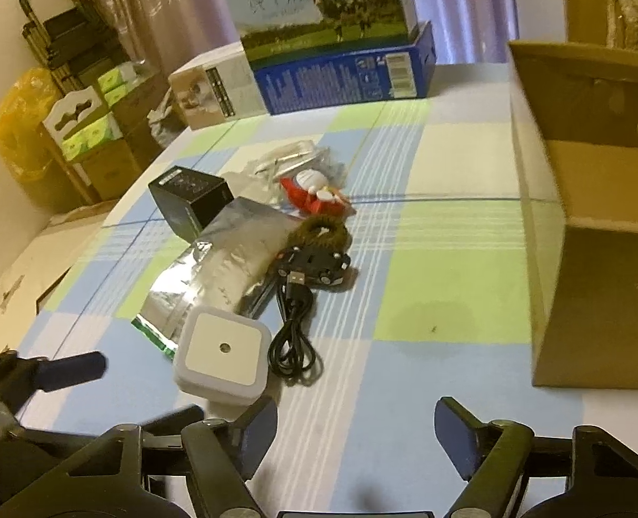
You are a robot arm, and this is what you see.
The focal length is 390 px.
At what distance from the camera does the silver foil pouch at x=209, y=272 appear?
Depth: 32.1 cm.
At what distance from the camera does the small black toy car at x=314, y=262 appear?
Depth: 33.1 cm.
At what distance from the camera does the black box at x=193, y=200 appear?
Depth: 36.3 cm.
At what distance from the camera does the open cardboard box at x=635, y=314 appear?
Depth: 14.5 cm.
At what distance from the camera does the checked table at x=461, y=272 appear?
Depth: 30.3 cm.
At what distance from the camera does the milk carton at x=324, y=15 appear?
Depth: 52.3 cm.
